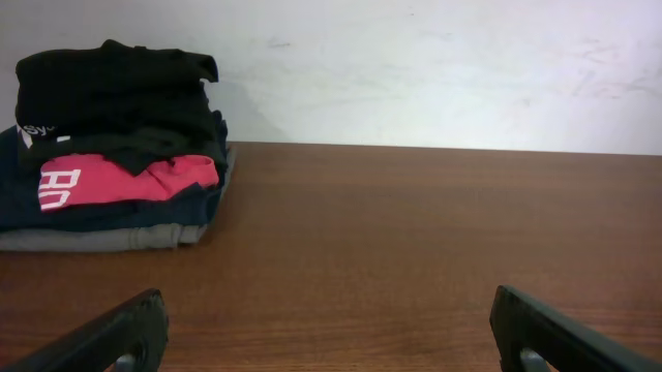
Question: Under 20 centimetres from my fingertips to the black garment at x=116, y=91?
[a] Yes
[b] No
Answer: [b]

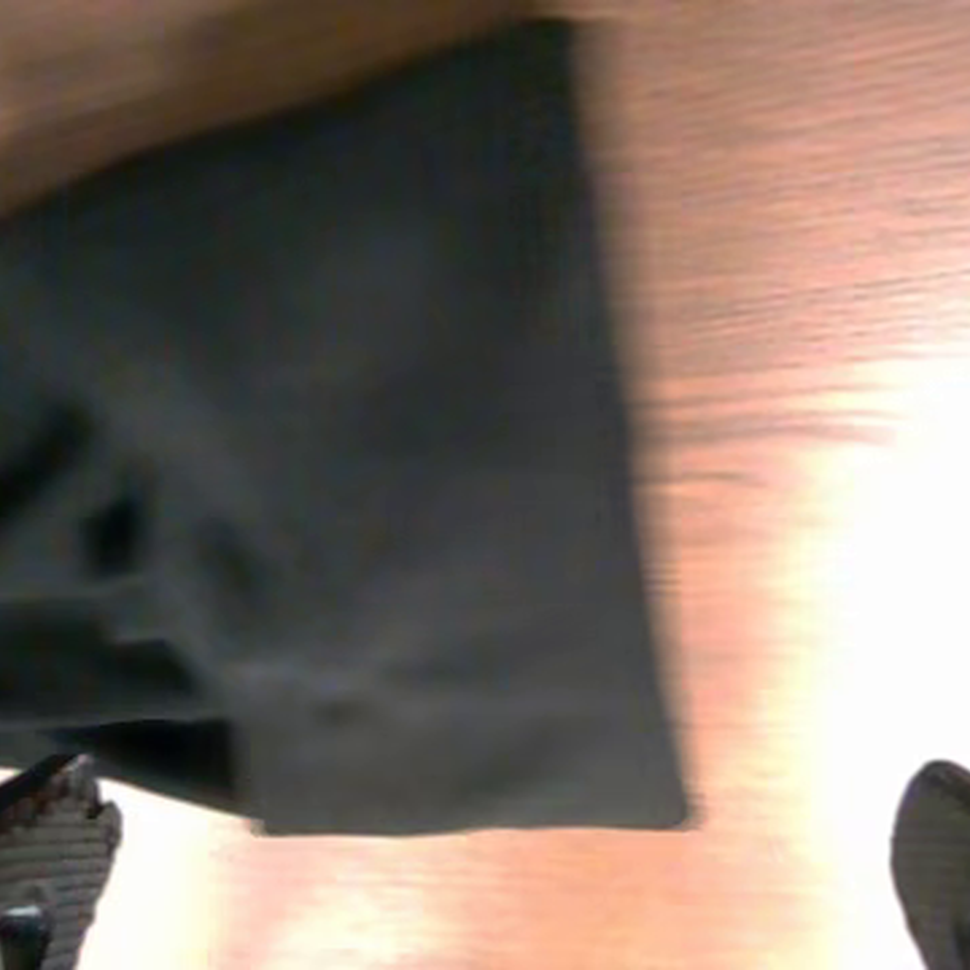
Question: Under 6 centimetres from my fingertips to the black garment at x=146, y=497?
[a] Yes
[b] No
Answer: [b]

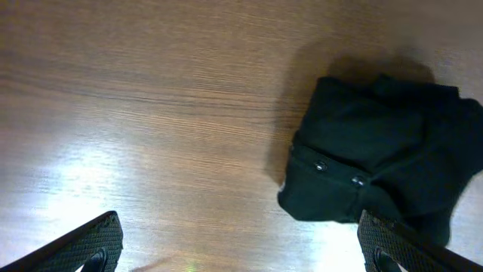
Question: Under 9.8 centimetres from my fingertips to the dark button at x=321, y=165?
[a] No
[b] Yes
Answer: [a]

